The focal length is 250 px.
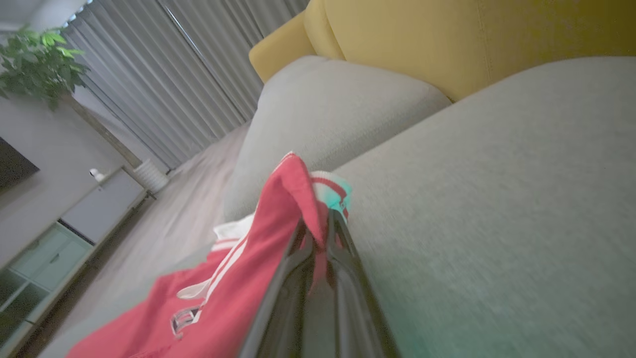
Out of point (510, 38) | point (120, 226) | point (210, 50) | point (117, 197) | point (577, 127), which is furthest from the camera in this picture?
point (210, 50)

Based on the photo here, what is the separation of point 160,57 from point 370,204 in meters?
3.813

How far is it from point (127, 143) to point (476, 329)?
4.128m

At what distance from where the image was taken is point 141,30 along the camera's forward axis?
9.172 ft

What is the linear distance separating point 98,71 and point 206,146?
154.0 cm

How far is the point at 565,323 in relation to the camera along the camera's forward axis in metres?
0.109

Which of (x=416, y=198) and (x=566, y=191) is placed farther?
(x=416, y=198)

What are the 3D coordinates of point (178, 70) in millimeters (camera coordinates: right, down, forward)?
(-1777, -1631, 3065)

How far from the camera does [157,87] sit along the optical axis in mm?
3142

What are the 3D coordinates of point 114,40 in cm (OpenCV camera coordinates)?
(-244.3, -190.2, 281.0)

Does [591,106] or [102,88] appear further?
[102,88]

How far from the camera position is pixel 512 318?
120 millimetres

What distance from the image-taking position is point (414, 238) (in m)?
0.183

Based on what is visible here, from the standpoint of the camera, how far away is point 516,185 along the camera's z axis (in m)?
0.174

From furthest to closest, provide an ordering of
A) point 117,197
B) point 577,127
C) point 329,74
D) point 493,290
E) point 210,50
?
1. point 210,50
2. point 117,197
3. point 329,74
4. point 577,127
5. point 493,290

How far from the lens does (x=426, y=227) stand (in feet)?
0.607

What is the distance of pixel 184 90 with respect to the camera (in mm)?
3196

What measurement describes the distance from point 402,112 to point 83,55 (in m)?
4.166

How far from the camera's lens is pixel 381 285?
169 millimetres

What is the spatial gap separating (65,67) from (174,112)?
3.880 feet

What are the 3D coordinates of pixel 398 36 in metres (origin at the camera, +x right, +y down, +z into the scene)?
(0.192, -0.390, 0.580)

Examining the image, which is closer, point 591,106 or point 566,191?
point 566,191

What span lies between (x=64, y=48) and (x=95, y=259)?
2.156 m
